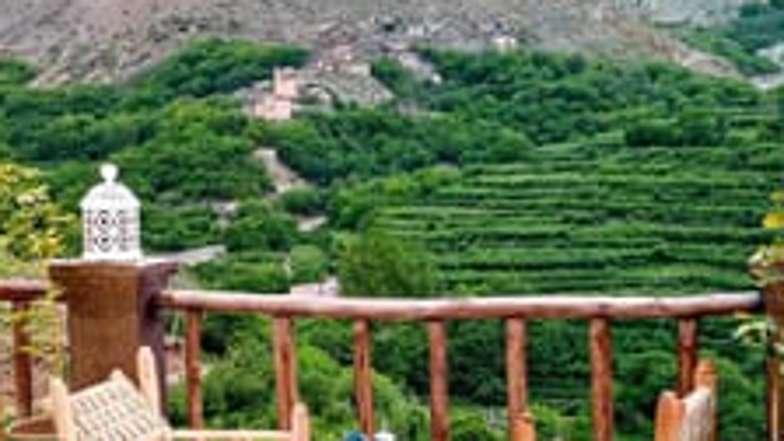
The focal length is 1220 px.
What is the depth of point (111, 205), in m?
3.938
